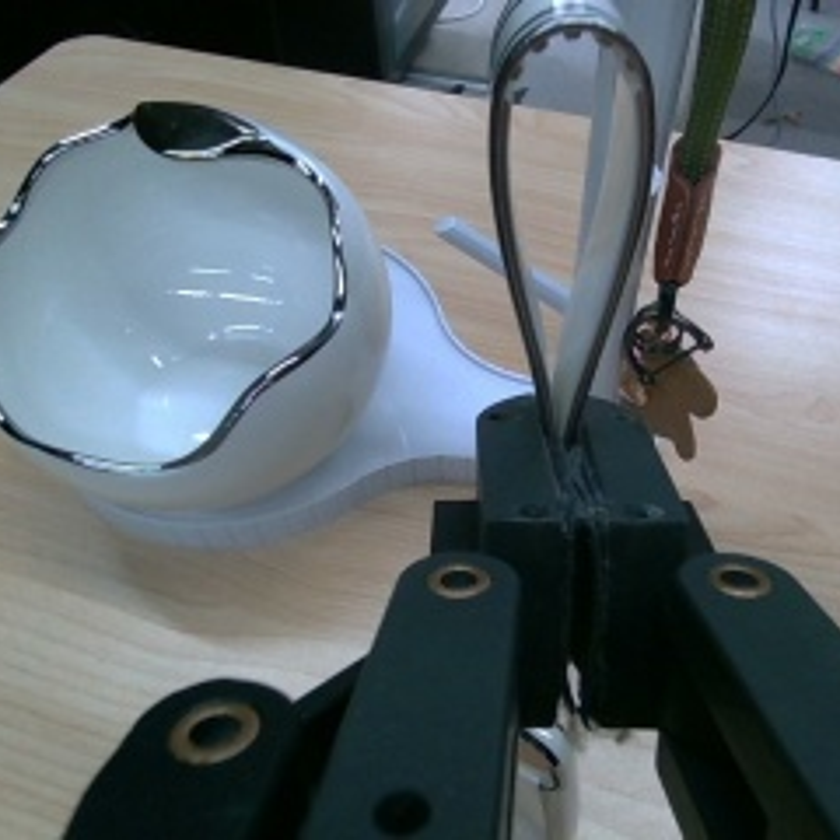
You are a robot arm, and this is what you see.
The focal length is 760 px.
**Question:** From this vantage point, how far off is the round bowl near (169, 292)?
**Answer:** Approximately 28.9 centimetres

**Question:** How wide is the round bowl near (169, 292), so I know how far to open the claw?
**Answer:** Approximately 13.6 centimetres

